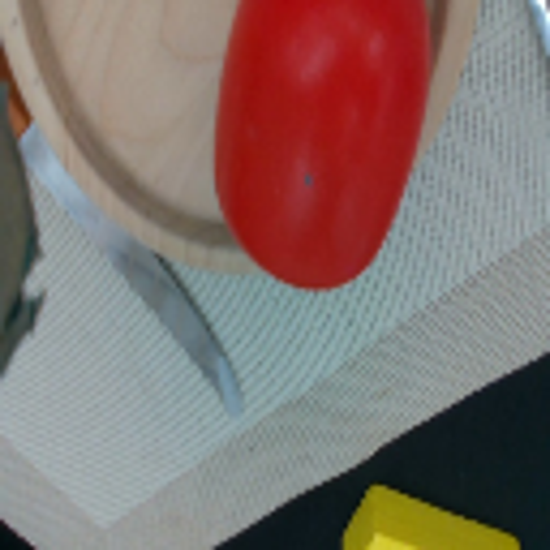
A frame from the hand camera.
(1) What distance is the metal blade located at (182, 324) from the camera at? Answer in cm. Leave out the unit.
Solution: 21.9
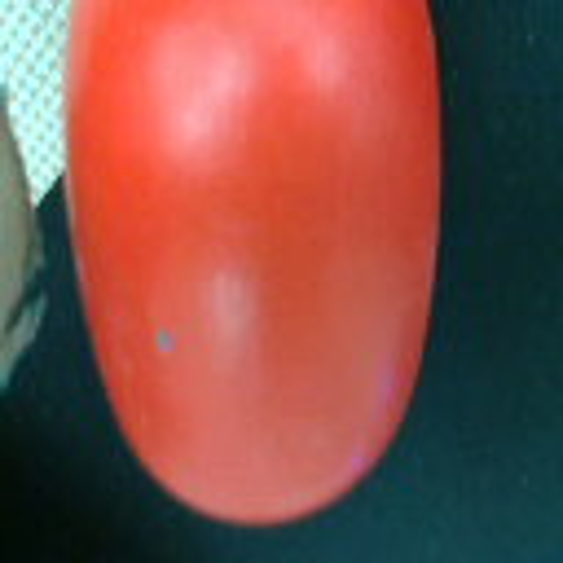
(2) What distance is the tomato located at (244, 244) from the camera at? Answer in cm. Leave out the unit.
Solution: 5.9
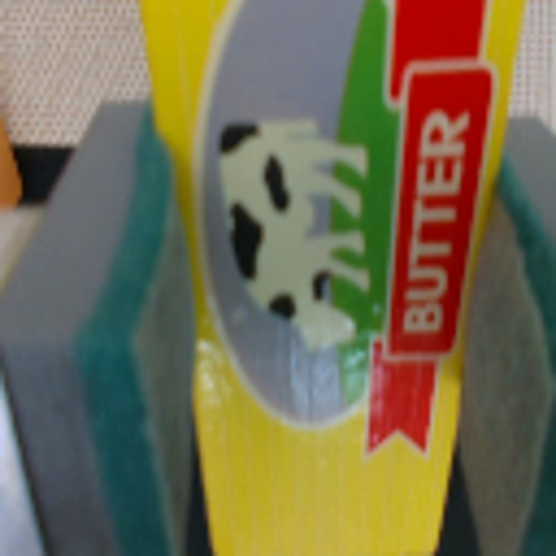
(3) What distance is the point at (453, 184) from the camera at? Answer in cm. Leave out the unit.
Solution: 6.8
